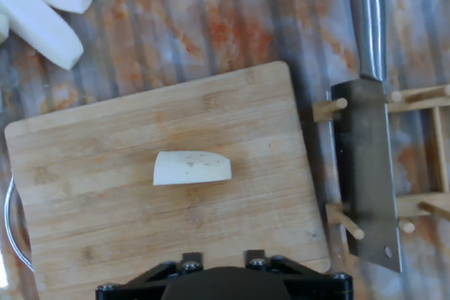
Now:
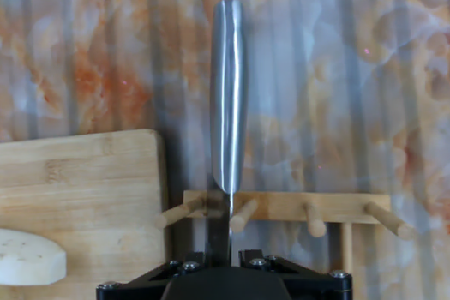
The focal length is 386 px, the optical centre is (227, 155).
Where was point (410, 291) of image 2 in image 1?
out of view
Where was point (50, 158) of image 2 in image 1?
[205, 92]
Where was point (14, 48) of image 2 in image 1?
[154, 13]
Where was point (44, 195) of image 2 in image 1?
[204, 120]
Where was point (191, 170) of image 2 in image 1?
[312, 88]
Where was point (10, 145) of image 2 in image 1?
[171, 87]
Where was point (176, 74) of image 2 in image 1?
[291, 17]
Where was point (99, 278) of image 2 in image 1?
[258, 174]
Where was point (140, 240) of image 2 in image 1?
[285, 143]
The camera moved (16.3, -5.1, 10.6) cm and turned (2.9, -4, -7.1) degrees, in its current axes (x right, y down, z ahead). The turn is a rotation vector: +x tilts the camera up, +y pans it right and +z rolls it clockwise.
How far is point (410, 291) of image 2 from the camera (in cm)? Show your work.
Match in image 1: out of view, so can't triangulate
Depth by eye ≈ 29.3 cm
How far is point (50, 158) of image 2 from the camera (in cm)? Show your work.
Match in image 1: (205, 92)
Lens distortion: small
Without the rotation = (205, 92) rotated by (-2.9, 4, 7.1) degrees = (239, 111)
Parallax in x = 239 - 50 = 189 px
Pixels from centre = 239 - 227 = 12 px
Depth = (focal length · move right - pixels from centre · move ahead) / parallax = (386 · 16.3 - 12 · 10.6) / 189 = (6291.8 - 127.2) / 189 = 6164.6 / 189 = 32.6 cm
